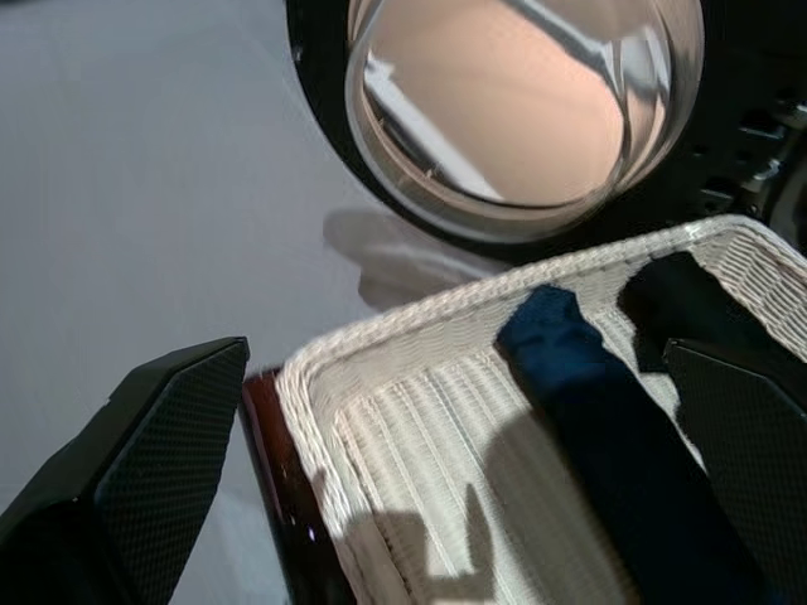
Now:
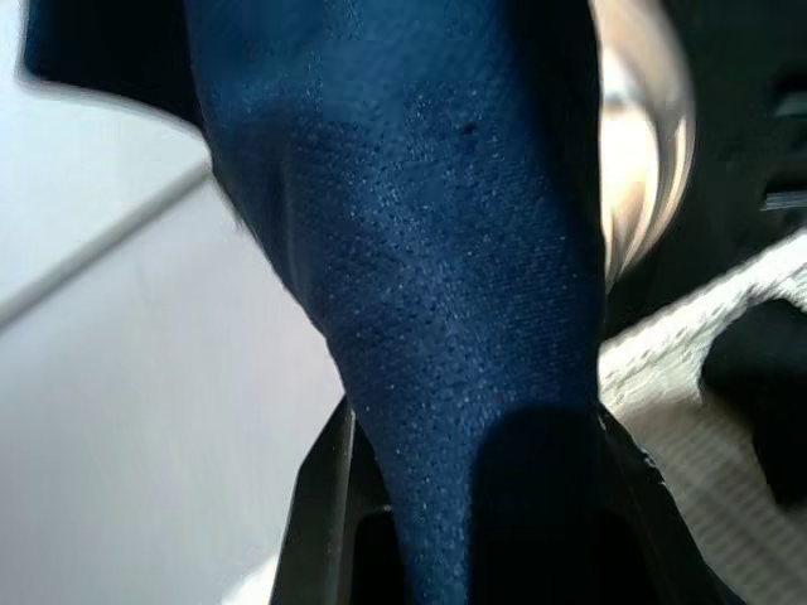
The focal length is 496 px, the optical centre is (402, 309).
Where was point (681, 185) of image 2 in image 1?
[660, 159]
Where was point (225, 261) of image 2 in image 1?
[172, 78]
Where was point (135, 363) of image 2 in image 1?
[50, 154]
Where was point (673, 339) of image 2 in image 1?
[621, 259]
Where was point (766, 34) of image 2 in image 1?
[758, 80]
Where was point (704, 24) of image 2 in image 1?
[730, 56]
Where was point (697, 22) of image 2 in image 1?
[728, 53]
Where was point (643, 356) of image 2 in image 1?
[602, 263]
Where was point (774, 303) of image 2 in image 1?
[685, 254]
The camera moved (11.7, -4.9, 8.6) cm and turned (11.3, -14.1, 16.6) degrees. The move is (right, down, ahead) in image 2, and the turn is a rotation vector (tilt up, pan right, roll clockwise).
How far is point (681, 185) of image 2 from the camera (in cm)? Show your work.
In image 1: (660, 159)
Lens distortion: small
Without the rotation = (660, 159) rotated by (-11.3, 14.1, -16.6) degrees = (768, 153)
Disparity in x = 768 - 681 = 87 px
Pixels from centre = 768 - 402 = 366 px
Depth = (focal length * move right - pixels from centre * move ahead) / disparity = (496 * 11.7 - 366 * 8.6) / 87 = (5803.2 - 3147.6) / 87 = 2655.6 / 87 = 30.5 cm
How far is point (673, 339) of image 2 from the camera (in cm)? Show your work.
In image 1: (621, 259)
Lens distortion: small
Without the rotation = (621, 259) rotated by (-11.3, 14.1, -16.6) degrees = (769, 268)
Disparity in x = 769 - 673 = 96 px
Pixels from centre = 769 - 402 = 367 px
Depth = (focal length * move right - pixels from centre * move ahead) / disparity = (496 * 11.7 - 367 * 8.6) / 96 = (5803.2 - 3156.2) / 96 = 2647 / 96 = 27.6 cm
